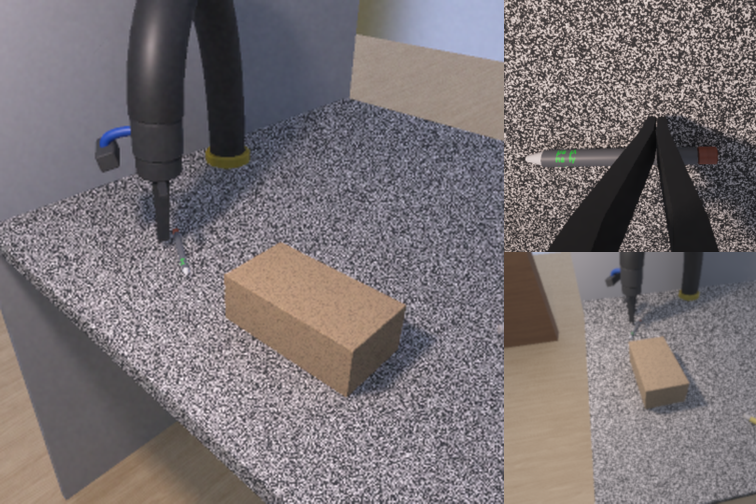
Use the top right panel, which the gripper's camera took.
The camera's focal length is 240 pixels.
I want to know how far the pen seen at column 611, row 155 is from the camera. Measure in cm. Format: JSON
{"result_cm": 15.7}
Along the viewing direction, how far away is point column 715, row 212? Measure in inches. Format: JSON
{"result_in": 6.9}
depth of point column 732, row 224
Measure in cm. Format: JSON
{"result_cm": 17.6}
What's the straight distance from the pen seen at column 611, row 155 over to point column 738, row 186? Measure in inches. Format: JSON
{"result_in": 3.5}
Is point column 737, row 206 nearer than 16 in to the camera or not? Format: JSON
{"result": true}
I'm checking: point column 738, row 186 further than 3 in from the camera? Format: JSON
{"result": true}
